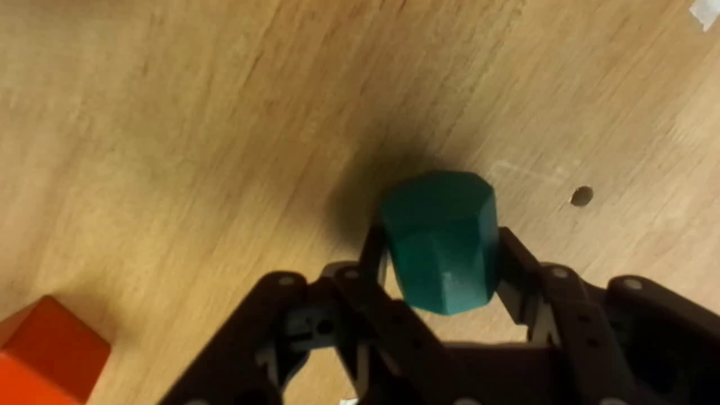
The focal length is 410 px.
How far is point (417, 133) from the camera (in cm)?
15.0
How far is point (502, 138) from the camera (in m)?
0.16
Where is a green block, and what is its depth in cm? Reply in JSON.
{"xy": [445, 242], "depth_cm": 13.3}
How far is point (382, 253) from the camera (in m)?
0.14
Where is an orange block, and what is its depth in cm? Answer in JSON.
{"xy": [56, 349], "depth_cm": 14.1}
